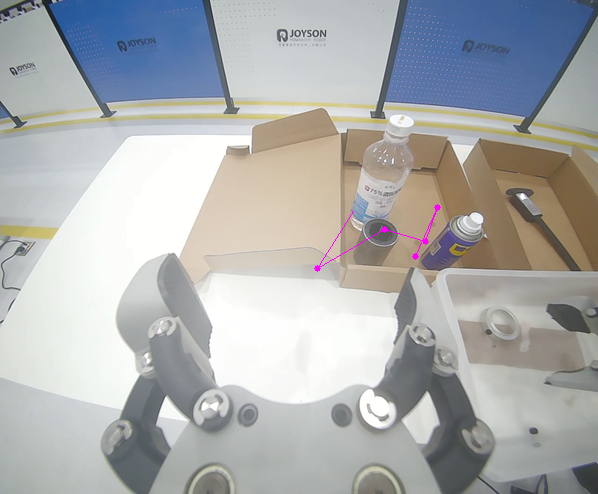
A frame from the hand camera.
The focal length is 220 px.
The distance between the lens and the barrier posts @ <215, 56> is 191 centimeters.
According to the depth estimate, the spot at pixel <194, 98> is 226 centimeters from the camera.
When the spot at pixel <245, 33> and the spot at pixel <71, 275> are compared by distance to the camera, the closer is the spot at pixel <71, 275>.
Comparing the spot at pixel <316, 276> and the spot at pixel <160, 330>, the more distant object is the spot at pixel <316, 276>.
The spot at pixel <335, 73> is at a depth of 193 centimeters.
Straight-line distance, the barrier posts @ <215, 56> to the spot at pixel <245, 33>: 35 centimeters.
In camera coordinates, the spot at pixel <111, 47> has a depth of 187 centimeters.
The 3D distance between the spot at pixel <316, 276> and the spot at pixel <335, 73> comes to 231 centimeters.
